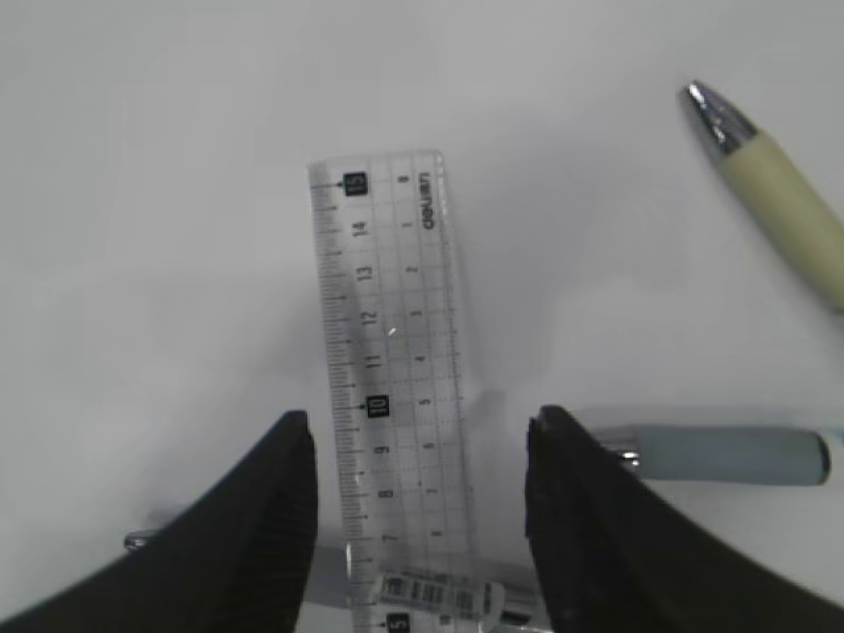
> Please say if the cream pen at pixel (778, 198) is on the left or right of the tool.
right
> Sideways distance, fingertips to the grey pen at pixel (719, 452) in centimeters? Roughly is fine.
6 to the right
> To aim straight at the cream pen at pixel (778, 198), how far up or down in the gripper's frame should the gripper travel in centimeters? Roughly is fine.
4 up
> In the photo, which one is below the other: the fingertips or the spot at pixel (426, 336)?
the fingertips
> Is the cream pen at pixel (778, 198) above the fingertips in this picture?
yes
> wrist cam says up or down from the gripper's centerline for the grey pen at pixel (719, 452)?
down
